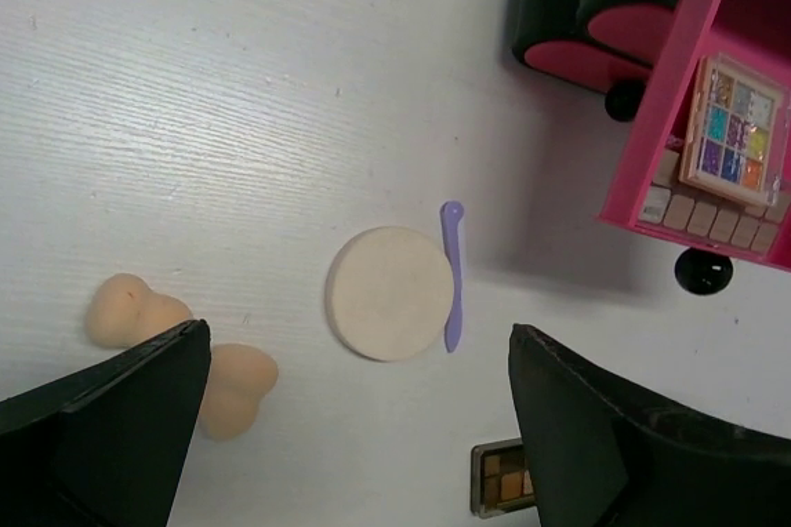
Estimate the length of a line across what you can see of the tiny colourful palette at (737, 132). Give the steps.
Physical size ≈ 7.4 cm
Edges: (726, 198), (748, 69)
Size in pixels = √((748 − 726)² + (198 − 69)²) = 131 px
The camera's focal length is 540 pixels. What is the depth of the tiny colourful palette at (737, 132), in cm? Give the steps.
Distance = focal length × physical size / size in pixels = 540 × 7.4 / 131 = 30.5 cm
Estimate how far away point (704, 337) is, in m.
0.498
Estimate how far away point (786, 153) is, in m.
0.338
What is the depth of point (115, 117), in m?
0.291
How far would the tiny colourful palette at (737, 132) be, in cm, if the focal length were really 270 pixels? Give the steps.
Distance = focal length × physical size / size in pixels = 270 × 7.4 / 131 = 15.3 cm
